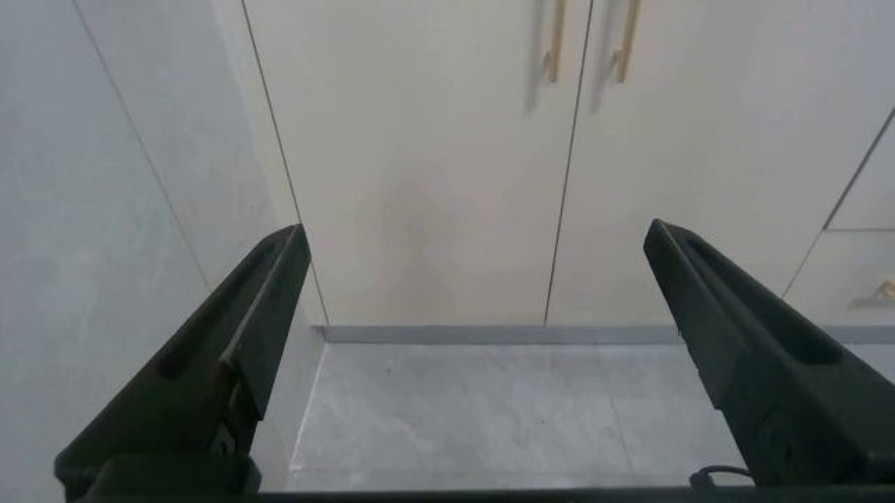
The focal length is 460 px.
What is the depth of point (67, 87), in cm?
34.4
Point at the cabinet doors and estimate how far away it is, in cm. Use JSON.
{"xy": [589, 154], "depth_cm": 60.7}
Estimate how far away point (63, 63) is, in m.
0.341
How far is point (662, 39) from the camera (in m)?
0.517
